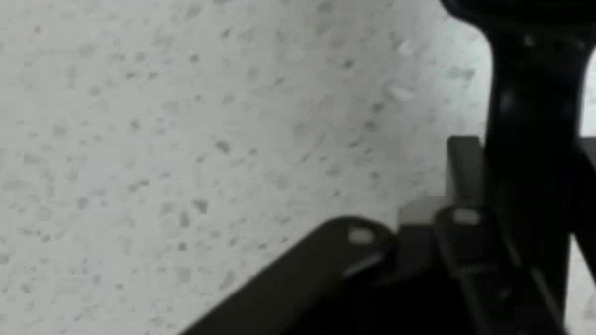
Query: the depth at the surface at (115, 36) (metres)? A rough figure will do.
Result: It's roughly 0.19 m from the lens.
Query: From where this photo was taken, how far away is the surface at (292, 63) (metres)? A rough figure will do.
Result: It's 0.19 m away.
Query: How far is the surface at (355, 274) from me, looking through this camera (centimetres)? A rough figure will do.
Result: The surface at (355, 274) sits about 11 cm away.
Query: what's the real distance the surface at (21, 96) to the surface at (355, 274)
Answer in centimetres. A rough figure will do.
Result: Roughly 12 cm.
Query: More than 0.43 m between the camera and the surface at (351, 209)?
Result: Nope.
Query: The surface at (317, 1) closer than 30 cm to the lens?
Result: Yep.
